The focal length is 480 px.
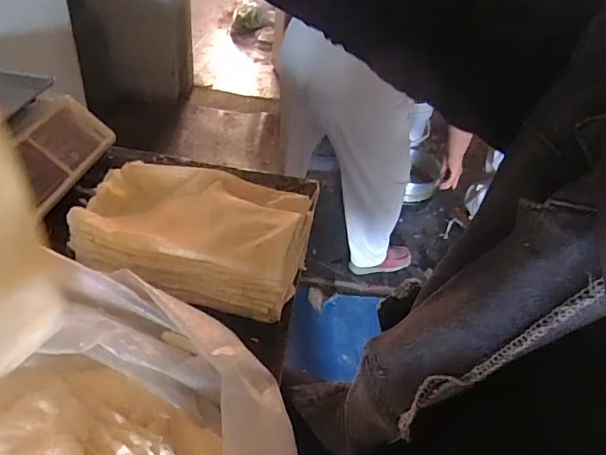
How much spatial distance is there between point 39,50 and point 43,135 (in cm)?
81.1

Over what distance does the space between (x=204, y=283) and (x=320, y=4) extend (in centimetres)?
34.3

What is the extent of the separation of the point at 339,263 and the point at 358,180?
380 mm

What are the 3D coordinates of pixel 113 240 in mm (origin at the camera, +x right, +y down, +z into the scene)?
(-221, 15, 553)

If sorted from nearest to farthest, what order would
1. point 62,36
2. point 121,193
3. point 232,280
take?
1. point 232,280
2. point 121,193
3. point 62,36

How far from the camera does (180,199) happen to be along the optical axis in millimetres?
654

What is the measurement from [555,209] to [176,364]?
1.180 ft

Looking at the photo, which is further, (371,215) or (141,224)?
(371,215)

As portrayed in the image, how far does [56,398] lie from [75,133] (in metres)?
0.468

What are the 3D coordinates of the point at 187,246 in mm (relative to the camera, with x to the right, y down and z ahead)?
(-133, 21, 545)

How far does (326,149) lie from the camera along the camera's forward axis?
5.117 feet

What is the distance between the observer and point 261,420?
40.2cm

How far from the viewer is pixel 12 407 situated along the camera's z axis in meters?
0.390

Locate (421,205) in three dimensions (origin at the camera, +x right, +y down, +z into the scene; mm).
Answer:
(518, -95, 2080)

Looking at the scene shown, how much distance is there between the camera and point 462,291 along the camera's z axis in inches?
9.65

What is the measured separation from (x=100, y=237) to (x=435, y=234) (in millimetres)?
1697

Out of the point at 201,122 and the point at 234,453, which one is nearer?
the point at 234,453

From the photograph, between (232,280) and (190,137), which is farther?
(190,137)

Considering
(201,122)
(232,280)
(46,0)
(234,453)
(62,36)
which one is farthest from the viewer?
(201,122)

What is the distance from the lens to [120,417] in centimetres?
40.3

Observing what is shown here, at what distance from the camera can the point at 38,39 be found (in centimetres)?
130.6

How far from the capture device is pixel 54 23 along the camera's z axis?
1275 millimetres

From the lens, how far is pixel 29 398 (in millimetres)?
399
